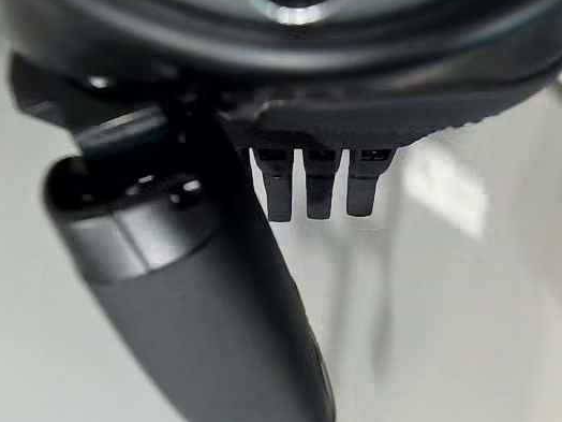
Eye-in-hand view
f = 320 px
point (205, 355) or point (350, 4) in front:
point (350, 4)
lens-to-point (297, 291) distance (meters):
0.09
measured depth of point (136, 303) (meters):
0.07
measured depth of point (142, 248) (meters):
0.06
